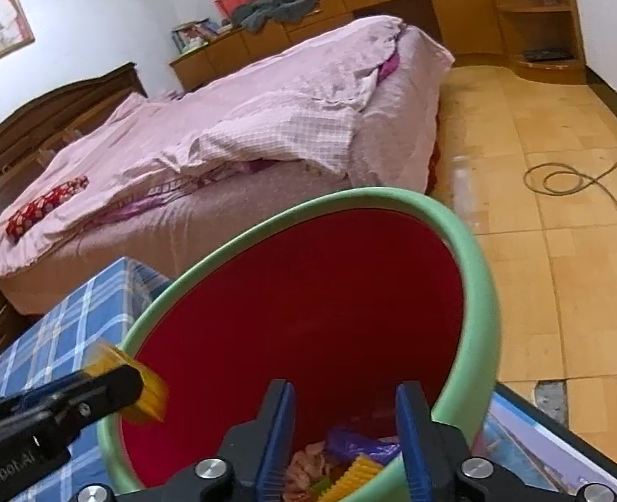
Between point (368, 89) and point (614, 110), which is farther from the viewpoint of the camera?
point (614, 110)

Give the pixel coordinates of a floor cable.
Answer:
[561, 180]

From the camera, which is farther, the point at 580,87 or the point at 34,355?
the point at 580,87

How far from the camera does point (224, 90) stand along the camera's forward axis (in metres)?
1.776

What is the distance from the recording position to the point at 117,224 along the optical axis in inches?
40.38

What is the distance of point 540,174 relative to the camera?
1213 mm

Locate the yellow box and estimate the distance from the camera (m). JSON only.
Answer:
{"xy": [149, 386], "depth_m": 0.182}

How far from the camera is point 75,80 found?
2412 mm

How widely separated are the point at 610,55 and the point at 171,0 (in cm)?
367.0

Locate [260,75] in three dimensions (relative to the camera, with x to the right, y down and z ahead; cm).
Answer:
(-22.2, -77.0, 165.4)

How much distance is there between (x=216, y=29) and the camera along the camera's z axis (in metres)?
3.276

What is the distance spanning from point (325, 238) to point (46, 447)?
0.239 meters

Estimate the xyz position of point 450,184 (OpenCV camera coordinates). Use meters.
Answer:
(0.499, -0.243, 1.371)

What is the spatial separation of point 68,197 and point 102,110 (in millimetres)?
1442

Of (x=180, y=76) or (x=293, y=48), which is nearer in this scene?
(x=293, y=48)

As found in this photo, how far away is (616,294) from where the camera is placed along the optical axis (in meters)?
0.732

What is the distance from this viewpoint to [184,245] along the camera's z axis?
0.926m

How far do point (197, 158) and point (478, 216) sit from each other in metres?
0.834

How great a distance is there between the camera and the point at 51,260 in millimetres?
1215
